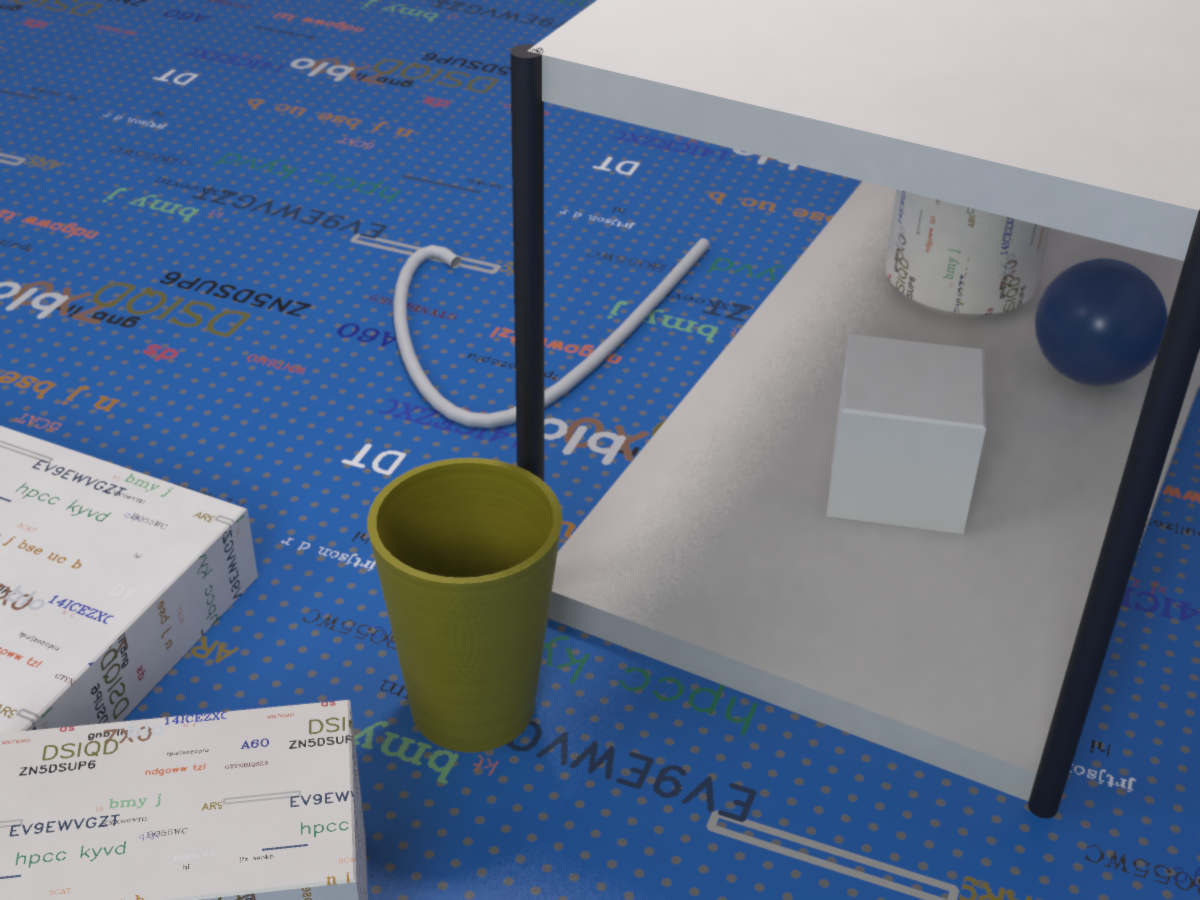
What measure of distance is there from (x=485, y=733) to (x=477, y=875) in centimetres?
5.5

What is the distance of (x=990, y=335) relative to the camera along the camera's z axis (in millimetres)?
776

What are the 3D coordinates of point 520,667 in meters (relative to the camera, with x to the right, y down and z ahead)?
(-0.028, 0.077, 0.554)

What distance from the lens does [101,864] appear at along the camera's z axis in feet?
1.476

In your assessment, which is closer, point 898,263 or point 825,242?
point 898,263

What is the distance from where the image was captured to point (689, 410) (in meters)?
0.721

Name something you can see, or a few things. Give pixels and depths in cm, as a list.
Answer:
- block [908,434]: 62.8 cm
- ball [1101,322]: 70.4 cm

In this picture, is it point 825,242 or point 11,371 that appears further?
point 825,242

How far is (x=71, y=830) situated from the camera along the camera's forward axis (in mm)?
459

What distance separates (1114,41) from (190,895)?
0.386m

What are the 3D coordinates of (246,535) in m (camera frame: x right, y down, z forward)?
(-0.142, 0.034, 0.630)

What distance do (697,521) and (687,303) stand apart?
0.195 m

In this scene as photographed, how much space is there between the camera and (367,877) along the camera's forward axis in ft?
1.745

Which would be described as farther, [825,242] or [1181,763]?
[825,242]

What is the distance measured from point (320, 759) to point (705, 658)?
175mm

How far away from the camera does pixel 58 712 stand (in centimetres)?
54.6

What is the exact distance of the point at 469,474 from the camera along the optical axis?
1.850 feet

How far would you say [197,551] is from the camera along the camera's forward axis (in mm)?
604
